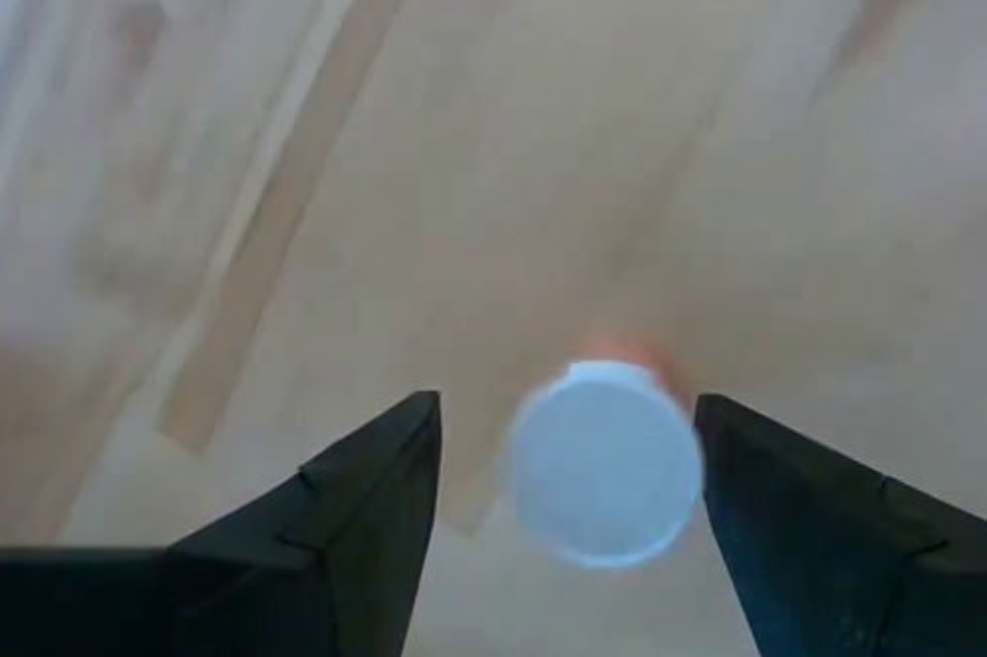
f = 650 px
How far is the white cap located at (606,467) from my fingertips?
21 mm

